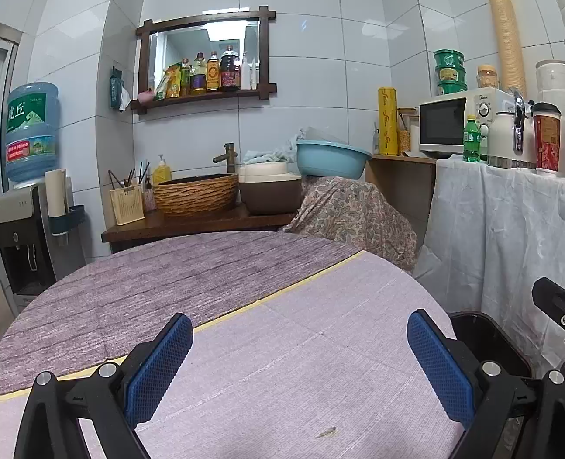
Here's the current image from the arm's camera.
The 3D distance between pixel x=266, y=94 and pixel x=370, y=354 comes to 127 cm.
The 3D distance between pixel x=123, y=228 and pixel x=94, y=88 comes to 61 cm.
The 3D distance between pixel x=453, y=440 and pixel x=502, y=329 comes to 47 cm.
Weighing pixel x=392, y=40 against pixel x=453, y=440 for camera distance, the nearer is pixel x=453, y=440.
